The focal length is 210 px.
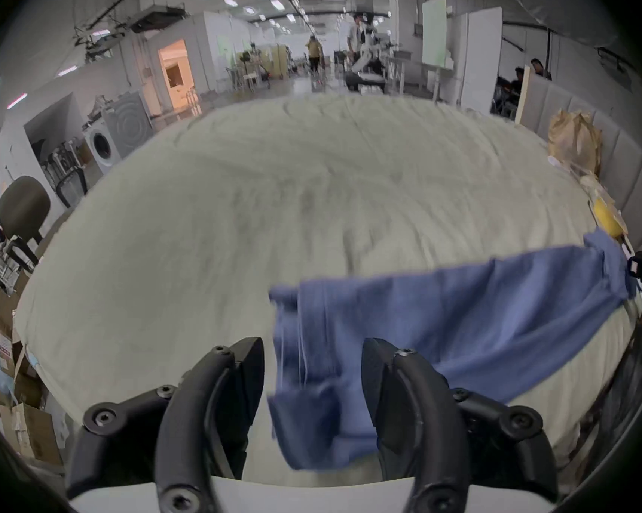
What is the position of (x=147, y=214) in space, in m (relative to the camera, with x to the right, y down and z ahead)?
(-0.279, -0.065, 0.265)

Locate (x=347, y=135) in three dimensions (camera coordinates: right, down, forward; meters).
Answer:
(0.057, -0.251, 0.392)

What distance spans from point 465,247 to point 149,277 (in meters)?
0.358

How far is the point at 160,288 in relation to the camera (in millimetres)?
183

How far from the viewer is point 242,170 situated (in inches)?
12.44

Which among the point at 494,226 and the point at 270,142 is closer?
the point at 494,226

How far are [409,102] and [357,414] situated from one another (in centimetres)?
94.6

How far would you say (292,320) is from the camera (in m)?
0.158

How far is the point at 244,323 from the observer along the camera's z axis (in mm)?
163

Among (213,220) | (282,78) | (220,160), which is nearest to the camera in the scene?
(213,220)

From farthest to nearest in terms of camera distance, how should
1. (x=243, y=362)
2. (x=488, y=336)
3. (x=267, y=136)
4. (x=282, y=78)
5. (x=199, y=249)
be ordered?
(x=282, y=78) → (x=267, y=136) → (x=199, y=249) → (x=488, y=336) → (x=243, y=362)

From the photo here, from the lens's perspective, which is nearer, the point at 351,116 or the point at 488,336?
the point at 488,336

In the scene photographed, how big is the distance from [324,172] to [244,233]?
0.152 metres

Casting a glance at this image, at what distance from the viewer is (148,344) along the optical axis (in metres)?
0.145

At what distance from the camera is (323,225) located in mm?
227

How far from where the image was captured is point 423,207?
24.2 centimetres

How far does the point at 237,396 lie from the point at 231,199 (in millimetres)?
252

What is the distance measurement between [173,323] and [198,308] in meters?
0.030

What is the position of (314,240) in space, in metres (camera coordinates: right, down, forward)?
(-0.007, -0.016, 0.214)

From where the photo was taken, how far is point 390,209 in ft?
0.785

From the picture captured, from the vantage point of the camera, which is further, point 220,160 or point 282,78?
point 282,78

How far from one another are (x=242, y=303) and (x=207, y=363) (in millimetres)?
104

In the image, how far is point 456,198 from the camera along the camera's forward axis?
256mm
